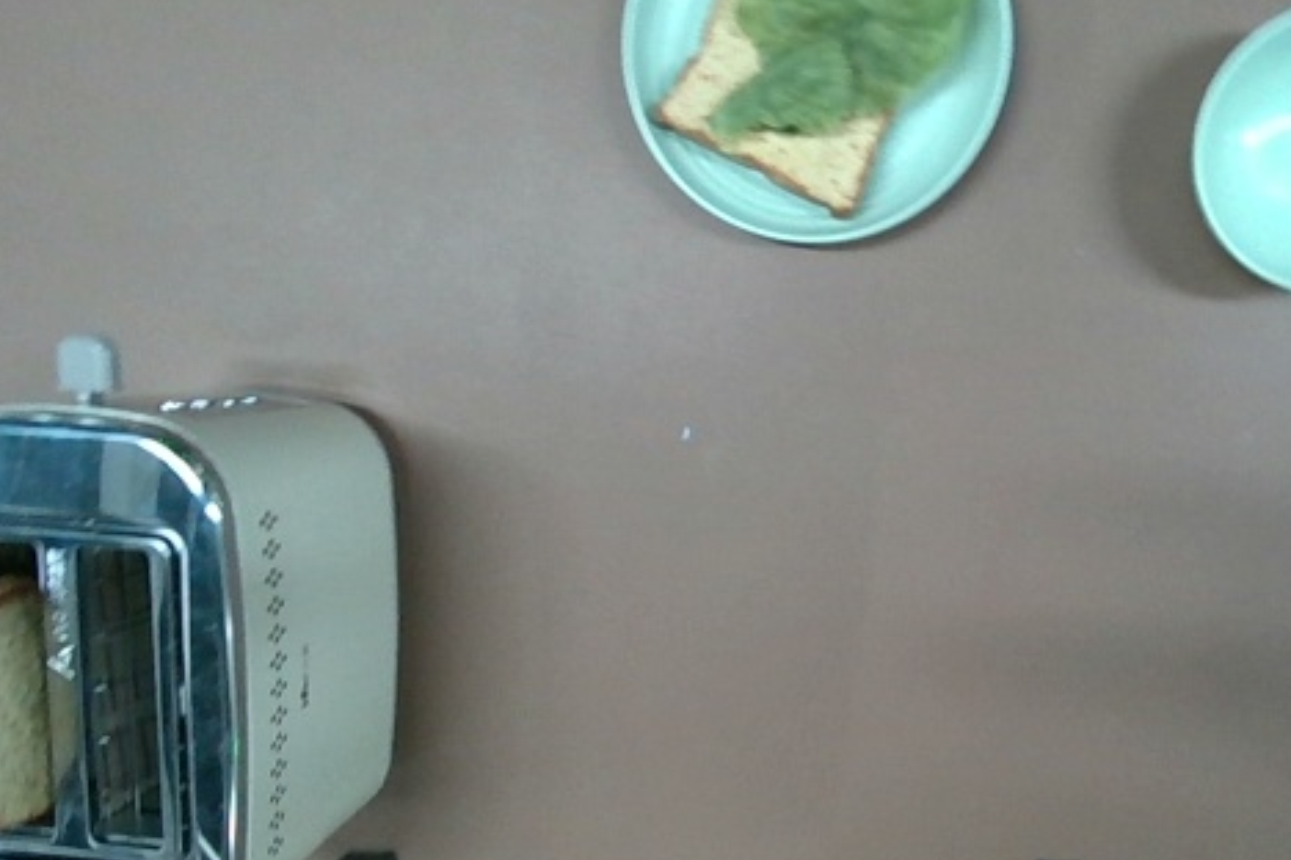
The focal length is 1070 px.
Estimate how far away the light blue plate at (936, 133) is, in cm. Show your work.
Actual size ≈ 20.2 cm
Opposite edges: (622, 44), (1013, 44)
Size in pixels = 1013 - 622 = 391 px
Distance = focal length × actual size / size in pixels = 1070 × 20.2 / 391 = 55.3 cm
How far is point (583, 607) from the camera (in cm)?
62.6
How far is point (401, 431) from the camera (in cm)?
61.9
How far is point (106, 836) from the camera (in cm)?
48.4
